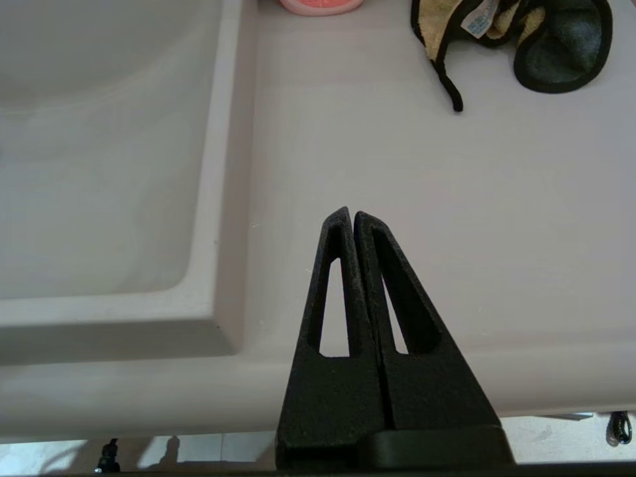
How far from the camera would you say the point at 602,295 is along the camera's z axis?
0.249m

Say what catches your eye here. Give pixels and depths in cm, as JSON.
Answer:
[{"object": "towel", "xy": [440, 20], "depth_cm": 33.5}]

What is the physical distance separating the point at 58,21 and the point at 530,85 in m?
0.415

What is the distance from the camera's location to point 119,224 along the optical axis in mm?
317

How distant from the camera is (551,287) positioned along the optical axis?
25.2cm

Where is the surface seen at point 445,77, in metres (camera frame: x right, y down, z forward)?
(0.098, -0.124, 0.325)

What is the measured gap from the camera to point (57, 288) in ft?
0.984

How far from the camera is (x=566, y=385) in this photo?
0.230m

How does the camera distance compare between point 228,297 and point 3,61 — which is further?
point 3,61

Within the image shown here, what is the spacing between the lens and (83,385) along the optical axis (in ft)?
0.771

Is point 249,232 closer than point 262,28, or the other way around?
point 249,232

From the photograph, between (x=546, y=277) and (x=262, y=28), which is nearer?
(x=546, y=277)

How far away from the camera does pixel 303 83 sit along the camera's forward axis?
34.9 centimetres

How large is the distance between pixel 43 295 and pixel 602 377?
14.17 inches

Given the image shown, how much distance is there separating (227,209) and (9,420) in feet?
0.552

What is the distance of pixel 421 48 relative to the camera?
1.210 feet

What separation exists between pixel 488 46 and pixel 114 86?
0.339 meters

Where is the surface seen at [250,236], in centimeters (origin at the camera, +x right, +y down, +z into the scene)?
(-4.4, -0.1, 27.9)
